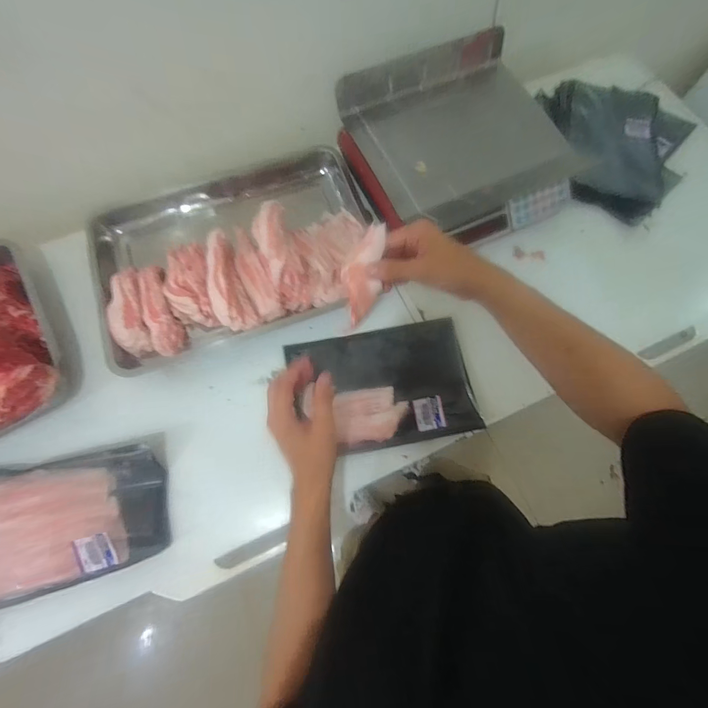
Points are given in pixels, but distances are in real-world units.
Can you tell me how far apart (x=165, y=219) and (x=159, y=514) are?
1.725 feet

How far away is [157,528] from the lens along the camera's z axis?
1.712 feet

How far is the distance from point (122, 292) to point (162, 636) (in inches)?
81.98

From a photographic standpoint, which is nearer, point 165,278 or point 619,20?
point 165,278

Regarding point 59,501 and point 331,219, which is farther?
point 331,219

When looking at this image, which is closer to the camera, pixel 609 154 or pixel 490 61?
pixel 490 61

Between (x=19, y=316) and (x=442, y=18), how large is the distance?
965 millimetres

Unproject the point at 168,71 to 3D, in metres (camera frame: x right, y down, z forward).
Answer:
(-0.343, -0.522, 0.651)

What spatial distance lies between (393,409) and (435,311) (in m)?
0.195

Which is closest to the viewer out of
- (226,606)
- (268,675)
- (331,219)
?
(268,675)

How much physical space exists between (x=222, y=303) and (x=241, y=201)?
9.89 inches

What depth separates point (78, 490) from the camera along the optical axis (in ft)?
1.736

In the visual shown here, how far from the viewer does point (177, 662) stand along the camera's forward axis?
1.793 metres

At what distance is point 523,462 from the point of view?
144.9cm

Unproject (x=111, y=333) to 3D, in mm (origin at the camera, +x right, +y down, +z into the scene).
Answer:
(-393, -32, 571)

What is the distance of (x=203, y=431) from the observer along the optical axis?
1.872 feet

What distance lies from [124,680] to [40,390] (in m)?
2.000

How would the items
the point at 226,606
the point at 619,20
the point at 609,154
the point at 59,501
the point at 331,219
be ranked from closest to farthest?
the point at 59,501 < the point at 331,219 < the point at 609,154 < the point at 619,20 < the point at 226,606

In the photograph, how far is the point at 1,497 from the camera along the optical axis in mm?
509

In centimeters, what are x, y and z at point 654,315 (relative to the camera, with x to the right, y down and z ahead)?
(69.8, -8.9, 82.1)

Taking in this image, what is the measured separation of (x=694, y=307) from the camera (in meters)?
0.717

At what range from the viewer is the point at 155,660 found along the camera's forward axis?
1782mm

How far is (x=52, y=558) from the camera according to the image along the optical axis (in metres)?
0.488
